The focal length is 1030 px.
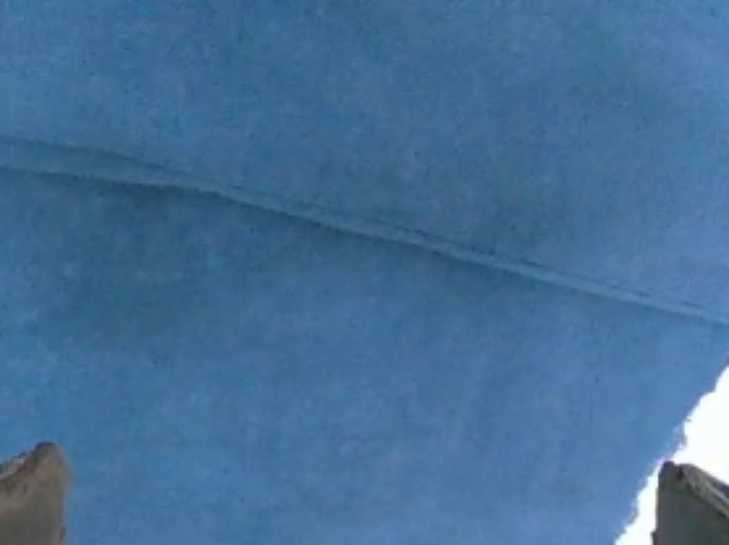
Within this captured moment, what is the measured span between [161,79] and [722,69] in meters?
0.112

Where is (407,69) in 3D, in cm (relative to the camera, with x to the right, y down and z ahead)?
(0.8, -3.7, 19.3)

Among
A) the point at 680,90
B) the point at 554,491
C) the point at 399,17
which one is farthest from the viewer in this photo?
the point at 554,491

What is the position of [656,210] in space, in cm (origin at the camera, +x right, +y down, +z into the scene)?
(6.3, -1.3, 22.0)

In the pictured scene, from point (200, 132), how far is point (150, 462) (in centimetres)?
7.0

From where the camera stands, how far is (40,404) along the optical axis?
0.655 feet

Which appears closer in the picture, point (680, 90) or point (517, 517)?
point (680, 90)

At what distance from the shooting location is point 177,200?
191 millimetres

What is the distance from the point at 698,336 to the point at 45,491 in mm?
157

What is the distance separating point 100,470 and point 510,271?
0.094 meters

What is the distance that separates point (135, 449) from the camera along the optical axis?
0.686ft

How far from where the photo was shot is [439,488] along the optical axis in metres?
0.234

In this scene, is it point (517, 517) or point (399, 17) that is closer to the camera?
point (399, 17)

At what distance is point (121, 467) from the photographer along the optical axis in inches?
8.27

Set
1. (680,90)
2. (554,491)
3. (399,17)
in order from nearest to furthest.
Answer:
(399,17)
(680,90)
(554,491)

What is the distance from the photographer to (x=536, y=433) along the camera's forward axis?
0.773ft

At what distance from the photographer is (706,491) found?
4.94 inches

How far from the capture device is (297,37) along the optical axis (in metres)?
0.185

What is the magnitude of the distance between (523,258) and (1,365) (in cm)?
10.6

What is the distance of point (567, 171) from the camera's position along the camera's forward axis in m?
0.210

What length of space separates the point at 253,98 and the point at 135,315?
0.155 feet

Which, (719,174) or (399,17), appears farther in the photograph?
(719,174)

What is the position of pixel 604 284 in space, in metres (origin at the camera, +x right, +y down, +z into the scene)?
(0.052, 0.003, 0.224)
